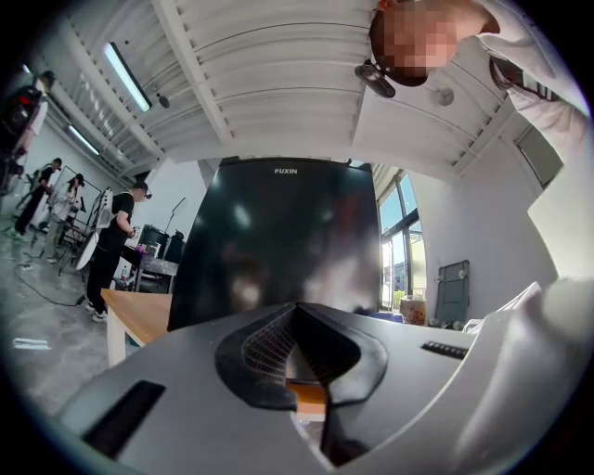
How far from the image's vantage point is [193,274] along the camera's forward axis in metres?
0.250

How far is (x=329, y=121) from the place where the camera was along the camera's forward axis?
5.165 ft

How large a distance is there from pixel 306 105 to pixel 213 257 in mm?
2083

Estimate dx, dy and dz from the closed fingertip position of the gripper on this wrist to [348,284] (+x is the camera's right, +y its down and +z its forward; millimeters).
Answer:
(72, 21, 88)

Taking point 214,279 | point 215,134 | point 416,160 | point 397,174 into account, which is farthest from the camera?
point 397,174

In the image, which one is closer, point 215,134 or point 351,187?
point 351,187

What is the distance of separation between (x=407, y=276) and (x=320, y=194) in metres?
4.337

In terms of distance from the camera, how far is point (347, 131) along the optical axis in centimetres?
165.4

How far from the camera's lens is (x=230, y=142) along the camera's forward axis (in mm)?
1953

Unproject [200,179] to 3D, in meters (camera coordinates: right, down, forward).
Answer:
(-3.050, -1.781, 3.831)

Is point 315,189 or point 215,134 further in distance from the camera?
point 215,134

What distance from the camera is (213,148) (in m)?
1.986

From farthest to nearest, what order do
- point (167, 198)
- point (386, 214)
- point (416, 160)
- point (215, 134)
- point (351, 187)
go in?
point (386, 214), point (167, 198), point (215, 134), point (416, 160), point (351, 187)

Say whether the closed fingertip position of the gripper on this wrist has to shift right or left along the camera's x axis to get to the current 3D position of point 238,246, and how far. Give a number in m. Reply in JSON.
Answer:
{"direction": "left", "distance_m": 0.117}

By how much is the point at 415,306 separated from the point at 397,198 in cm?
355.0

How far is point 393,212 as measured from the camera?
430.9cm

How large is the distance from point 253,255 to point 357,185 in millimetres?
265

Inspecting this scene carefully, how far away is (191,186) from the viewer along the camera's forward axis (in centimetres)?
338.8

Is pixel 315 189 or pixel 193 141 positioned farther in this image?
pixel 193 141

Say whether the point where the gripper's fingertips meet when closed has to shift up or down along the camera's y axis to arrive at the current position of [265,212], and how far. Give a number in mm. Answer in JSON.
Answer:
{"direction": "up", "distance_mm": 98}

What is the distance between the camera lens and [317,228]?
0.260 metres

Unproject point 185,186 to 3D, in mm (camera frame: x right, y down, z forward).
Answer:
(-2930, -1306, 3068)

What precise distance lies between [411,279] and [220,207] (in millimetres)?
4415

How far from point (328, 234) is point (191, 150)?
3147 millimetres

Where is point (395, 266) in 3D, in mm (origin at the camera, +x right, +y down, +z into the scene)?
(3166, 1006, 3809)

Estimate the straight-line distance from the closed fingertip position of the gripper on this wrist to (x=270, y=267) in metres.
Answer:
0.144

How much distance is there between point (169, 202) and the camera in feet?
8.440
